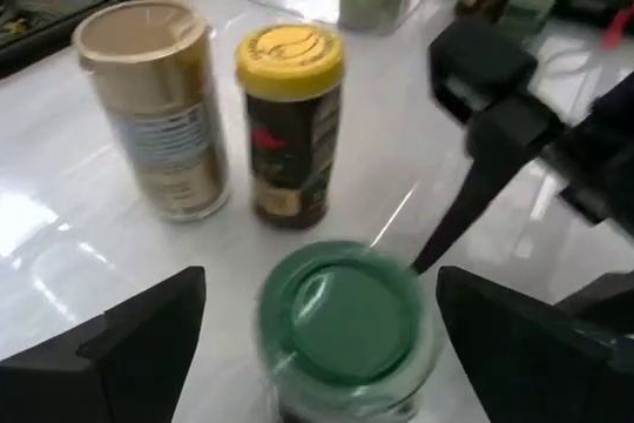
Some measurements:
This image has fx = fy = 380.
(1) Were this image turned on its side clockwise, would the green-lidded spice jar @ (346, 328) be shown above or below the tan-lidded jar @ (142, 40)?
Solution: below
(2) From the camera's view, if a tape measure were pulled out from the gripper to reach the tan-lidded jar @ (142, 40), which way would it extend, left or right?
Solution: left
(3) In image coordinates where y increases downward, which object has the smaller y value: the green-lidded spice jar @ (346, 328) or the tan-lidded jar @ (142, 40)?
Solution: the tan-lidded jar
